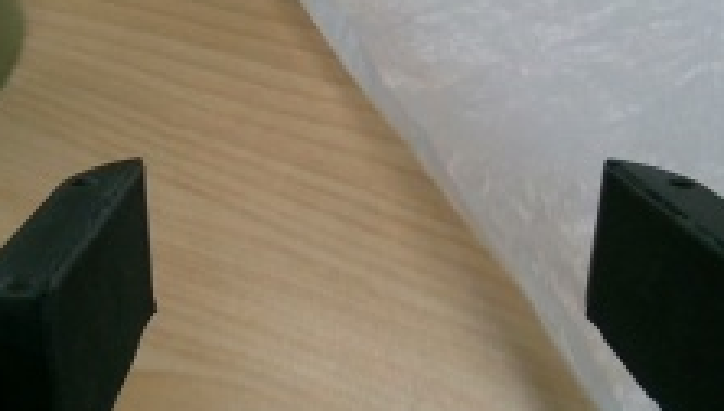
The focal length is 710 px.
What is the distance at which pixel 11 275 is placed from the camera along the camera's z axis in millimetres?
71

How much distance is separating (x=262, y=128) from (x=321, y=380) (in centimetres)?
8.3

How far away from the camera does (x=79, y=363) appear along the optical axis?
0.075 m

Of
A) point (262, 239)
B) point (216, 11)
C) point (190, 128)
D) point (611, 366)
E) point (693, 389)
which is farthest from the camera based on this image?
point (216, 11)

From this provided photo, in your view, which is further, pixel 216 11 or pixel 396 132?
pixel 216 11

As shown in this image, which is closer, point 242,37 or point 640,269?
point 640,269

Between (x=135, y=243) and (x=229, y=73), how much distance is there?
5.52 inches

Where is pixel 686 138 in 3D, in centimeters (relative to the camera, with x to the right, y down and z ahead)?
(8.1, -1.7, 18.4)

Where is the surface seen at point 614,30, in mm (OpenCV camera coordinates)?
(75, -52, 214)

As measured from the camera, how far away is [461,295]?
0.544 ft

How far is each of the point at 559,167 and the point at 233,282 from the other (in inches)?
3.43

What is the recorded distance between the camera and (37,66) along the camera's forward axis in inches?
9.72

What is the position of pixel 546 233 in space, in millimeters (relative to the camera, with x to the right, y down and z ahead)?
(43, 6, 173)

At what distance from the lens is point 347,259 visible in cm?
17.6

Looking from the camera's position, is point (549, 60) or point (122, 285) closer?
point (122, 285)

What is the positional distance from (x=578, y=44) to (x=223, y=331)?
0.132m

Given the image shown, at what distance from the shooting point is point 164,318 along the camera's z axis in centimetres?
17.3

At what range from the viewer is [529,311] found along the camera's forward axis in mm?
161

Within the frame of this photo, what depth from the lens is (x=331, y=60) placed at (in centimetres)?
22.6

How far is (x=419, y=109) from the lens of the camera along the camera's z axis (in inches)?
8.09

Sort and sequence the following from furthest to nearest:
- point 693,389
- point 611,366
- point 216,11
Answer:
1. point 216,11
2. point 611,366
3. point 693,389

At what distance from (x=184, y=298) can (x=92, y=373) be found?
9.7 centimetres

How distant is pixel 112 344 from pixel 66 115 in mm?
162
